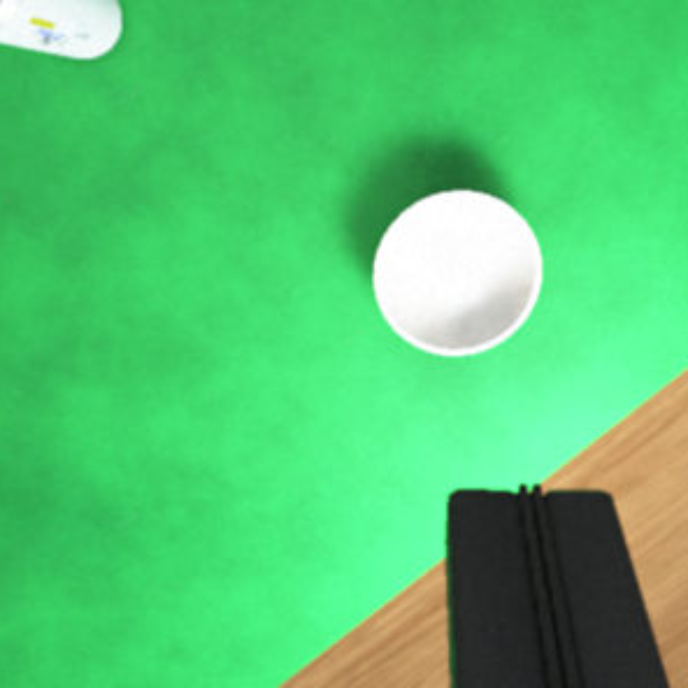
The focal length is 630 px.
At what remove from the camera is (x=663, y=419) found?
1254 millimetres

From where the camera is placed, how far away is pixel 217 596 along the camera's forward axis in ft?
1.86

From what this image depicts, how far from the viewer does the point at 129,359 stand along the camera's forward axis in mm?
493

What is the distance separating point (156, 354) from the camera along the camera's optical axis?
491 mm

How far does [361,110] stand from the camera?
42.4 cm

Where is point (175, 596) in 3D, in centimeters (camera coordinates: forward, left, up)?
(56.7, 13.3, -20.1)

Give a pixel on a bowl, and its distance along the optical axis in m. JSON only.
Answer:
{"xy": [456, 273], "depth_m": 0.461}

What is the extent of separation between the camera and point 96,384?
0.50m

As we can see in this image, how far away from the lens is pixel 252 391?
0.50 m

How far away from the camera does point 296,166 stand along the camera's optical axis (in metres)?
0.44

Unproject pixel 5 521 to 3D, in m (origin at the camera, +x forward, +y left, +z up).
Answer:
(0.542, 0.255, -0.131)
